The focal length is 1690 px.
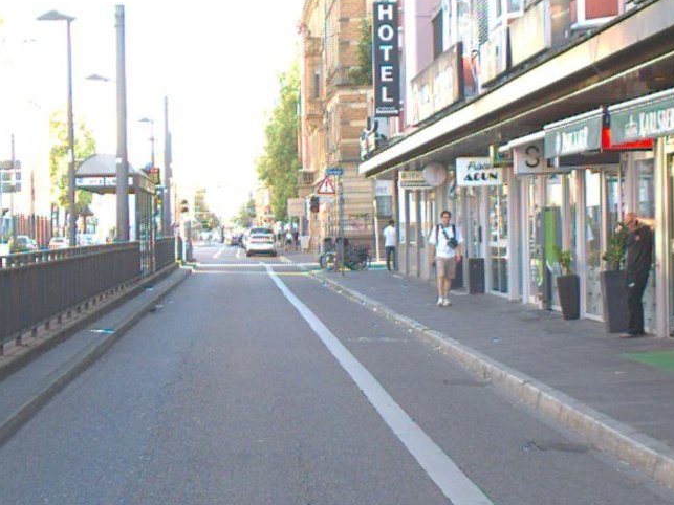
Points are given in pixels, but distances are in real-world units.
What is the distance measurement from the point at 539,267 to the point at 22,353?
14952 mm

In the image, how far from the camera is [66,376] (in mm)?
16460

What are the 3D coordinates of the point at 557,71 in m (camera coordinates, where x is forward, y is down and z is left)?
(22.34, -2.27, -2.89)

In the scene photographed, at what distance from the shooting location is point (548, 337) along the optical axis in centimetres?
2114

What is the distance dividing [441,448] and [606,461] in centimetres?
121

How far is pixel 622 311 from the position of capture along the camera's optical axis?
911 inches

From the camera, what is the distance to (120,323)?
80.3 feet

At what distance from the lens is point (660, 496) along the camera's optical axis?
1013 centimetres

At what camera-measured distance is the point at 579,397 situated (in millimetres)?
14555

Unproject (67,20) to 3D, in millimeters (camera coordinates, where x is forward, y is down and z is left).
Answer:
(26417, -3482, 4238)

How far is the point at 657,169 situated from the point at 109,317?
8629 millimetres

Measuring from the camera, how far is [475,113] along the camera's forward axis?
30875mm

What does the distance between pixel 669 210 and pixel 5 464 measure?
1239 centimetres

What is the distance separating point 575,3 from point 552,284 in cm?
626

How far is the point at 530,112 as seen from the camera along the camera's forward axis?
2934cm

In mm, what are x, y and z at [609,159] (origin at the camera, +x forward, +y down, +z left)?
(24804, -1282, -3954)

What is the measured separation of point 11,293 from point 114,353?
2978 mm

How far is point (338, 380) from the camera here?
1718cm
